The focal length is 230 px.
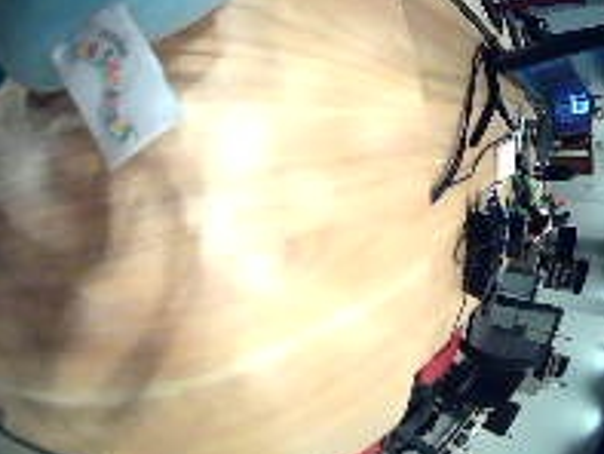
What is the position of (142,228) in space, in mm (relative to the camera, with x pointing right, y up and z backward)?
(-79, -4, -103)

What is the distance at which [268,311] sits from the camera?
0.148 metres

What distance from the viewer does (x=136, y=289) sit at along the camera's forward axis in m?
0.106

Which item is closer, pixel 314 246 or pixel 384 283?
pixel 314 246

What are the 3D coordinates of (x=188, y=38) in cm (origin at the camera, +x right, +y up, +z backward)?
(-6.3, 9.6, -8.8)

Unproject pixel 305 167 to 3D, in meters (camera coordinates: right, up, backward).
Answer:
(0.002, 0.037, -0.141)

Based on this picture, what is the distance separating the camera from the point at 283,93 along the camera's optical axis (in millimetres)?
122

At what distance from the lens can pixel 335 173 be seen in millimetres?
154

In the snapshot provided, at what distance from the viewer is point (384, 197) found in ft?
0.601

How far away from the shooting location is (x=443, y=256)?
13.72 inches

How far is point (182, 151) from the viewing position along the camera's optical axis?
10.4 cm

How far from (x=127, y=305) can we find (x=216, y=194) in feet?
0.259

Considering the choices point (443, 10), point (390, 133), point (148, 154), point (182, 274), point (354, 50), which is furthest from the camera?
point (443, 10)

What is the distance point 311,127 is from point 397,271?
154 mm

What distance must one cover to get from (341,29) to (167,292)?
21.2 cm

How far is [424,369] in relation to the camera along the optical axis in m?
0.958

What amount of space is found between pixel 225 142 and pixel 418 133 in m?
0.180

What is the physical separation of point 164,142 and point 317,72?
106 millimetres

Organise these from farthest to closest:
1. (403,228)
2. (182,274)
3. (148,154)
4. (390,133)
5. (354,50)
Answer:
(403,228)
(390,133)
(354,50)
(182,274)
(148,154)

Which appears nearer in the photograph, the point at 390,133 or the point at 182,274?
the point at 182,274

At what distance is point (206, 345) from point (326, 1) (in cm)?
25.3

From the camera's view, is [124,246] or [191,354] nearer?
[124,246]

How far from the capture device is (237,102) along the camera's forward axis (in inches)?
4.38
